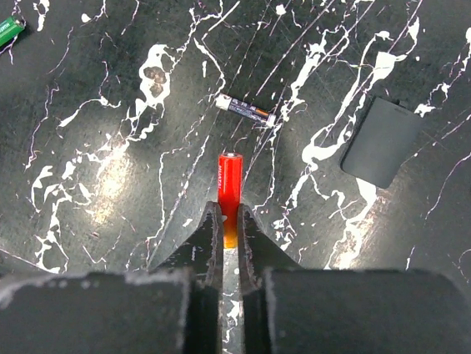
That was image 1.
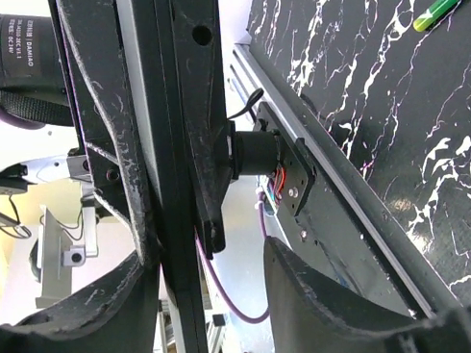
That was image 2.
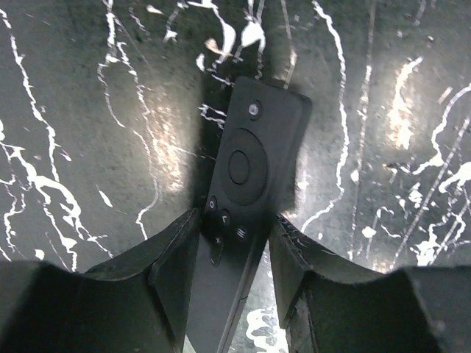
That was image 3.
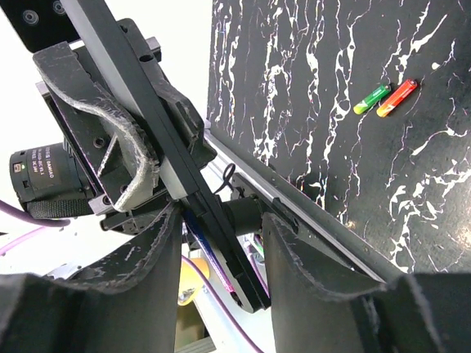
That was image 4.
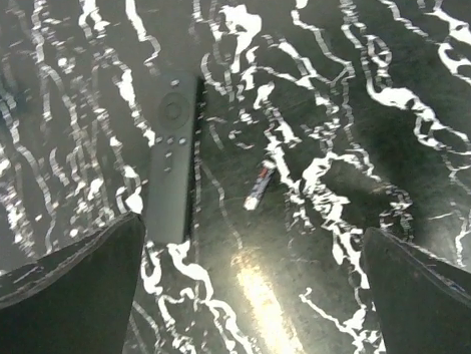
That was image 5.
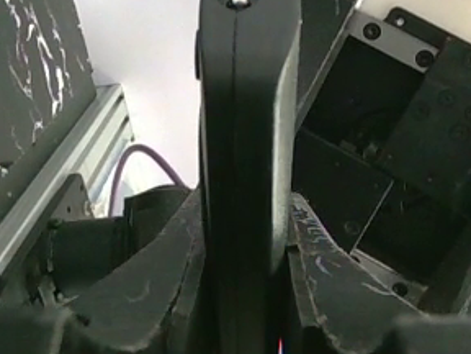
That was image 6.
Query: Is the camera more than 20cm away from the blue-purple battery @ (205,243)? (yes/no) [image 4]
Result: no
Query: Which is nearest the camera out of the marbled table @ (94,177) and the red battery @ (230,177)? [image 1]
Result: the red battery
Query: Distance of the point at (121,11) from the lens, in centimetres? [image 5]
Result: 38.2cm
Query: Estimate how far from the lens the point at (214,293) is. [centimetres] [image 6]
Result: 10.0cm
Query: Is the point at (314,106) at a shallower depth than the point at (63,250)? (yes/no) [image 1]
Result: yes
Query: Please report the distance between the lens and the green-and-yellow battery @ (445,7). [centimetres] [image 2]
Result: 27.6cm
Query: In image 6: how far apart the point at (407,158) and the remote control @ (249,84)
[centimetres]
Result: 14.8cm
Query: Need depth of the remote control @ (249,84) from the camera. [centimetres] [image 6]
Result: 7.7cm
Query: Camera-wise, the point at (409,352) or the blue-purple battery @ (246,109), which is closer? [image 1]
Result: the point at (409,352)
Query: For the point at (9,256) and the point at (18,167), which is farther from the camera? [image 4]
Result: the point at (9,256)
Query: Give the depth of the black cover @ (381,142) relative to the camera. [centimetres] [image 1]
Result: 22.7cm
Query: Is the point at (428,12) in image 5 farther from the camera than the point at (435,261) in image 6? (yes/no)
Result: yes
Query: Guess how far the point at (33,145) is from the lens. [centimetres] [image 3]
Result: 13.9cm
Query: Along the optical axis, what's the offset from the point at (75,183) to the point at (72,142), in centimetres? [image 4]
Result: -5.6cm
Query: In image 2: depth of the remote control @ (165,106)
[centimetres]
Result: 9.5cm
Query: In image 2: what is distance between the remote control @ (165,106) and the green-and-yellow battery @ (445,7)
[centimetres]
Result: 26.6cm
